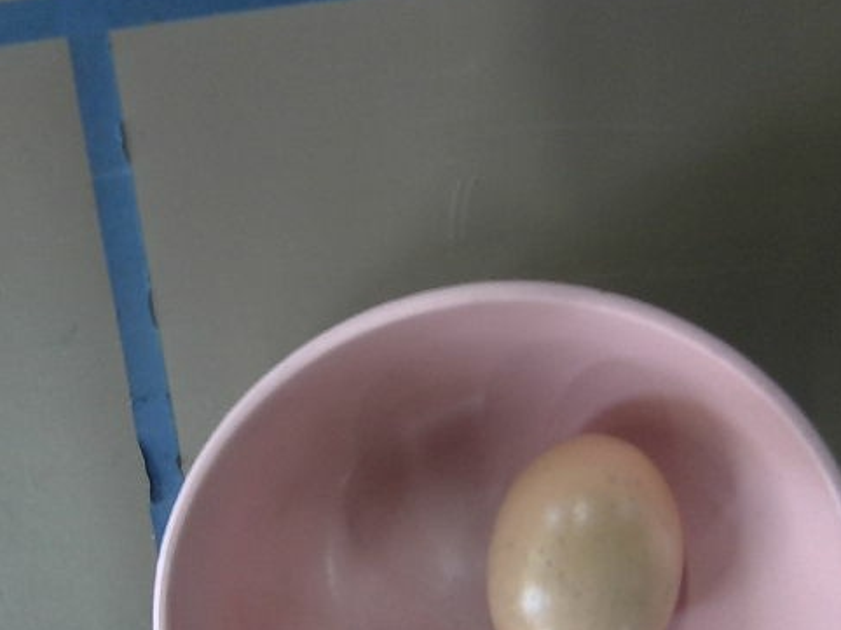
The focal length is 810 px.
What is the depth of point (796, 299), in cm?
19.2
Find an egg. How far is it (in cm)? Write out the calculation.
Position in the image: (585, 566)
Edge pixels: (487, 564), (683, 564)
Span in pixels = 683 - 487 = 196 px
Actual span: about 4.3 cm
Depth = focal length * actual span / span in pixels = 810 * 4.3 / 196 = 17.8 cm
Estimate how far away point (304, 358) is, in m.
0.141
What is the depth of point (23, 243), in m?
0.195
